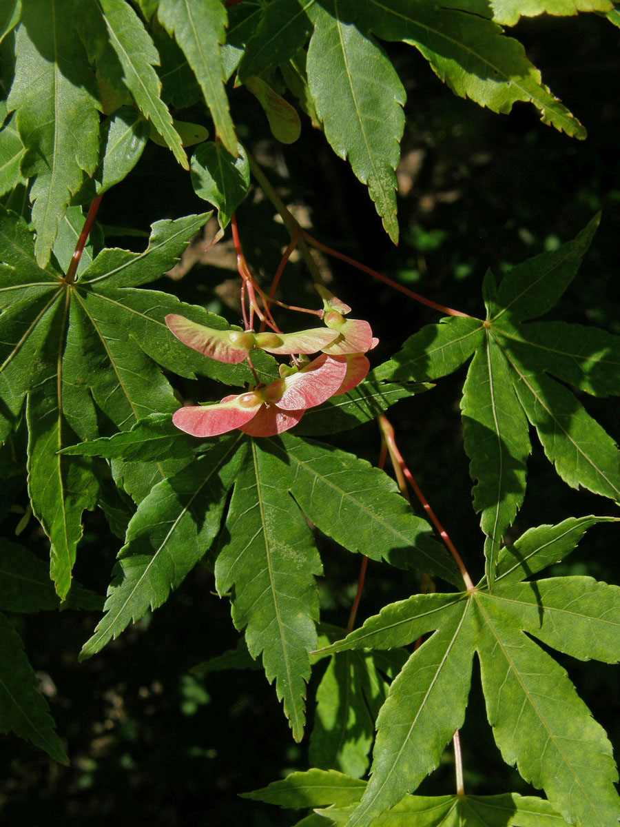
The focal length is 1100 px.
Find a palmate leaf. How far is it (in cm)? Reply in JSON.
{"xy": [272, 575], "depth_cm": 18.9}
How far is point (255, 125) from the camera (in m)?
0.278
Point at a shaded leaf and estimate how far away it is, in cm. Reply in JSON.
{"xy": [495, 446], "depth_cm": 19.3}
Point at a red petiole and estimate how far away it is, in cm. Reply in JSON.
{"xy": [422, 497], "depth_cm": 20.1}
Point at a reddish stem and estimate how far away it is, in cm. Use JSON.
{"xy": [364, 558], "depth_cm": 21.0}
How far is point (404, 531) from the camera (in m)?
0.188
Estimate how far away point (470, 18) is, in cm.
17.6
